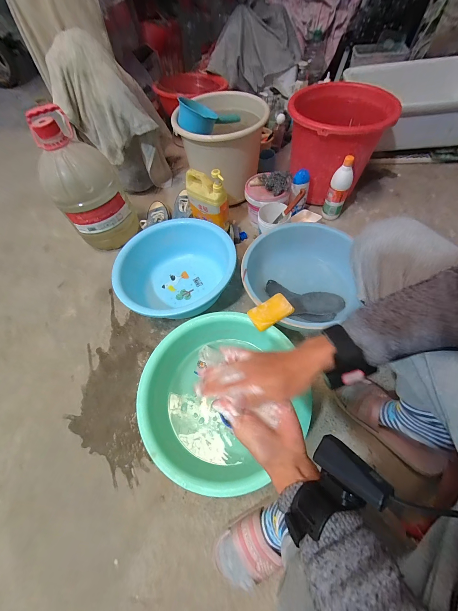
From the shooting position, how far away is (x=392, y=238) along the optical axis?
33.2cm

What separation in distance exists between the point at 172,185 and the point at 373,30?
120.5 centimetres

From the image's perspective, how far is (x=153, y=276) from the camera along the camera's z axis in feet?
2.776

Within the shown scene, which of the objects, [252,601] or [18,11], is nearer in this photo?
[252,601]

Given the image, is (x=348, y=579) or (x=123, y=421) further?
(x=123, y=421)

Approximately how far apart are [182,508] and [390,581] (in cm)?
46.5

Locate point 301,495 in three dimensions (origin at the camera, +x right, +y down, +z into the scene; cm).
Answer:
(7.2, 19.0, 24.1)

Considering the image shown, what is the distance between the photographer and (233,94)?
0.882m

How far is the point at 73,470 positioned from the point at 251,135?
1.060 metres

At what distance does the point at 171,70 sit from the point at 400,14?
51.42 inches

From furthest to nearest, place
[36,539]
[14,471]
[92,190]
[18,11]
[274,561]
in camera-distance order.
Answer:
[18,11] → [92,190] → [14,471] → [36,539] → [274,561]

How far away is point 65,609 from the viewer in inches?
17.90

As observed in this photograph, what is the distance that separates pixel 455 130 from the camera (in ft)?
3.244

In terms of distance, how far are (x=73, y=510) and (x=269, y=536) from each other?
0.428 meters

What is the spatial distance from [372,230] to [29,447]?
89.7cm

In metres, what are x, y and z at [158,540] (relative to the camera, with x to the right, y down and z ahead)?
(-0.147, 0.491, 0.503)

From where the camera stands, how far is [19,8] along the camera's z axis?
0.848m

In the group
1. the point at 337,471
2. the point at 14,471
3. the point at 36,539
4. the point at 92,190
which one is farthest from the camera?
the point at 92,190

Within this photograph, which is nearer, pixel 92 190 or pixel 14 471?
pixel 14 471

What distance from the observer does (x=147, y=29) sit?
1.460 metres

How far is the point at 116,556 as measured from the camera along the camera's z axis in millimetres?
492

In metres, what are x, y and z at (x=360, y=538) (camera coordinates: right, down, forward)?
(0.113, 0.201, 0.208)

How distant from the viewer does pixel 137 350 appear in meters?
0.721
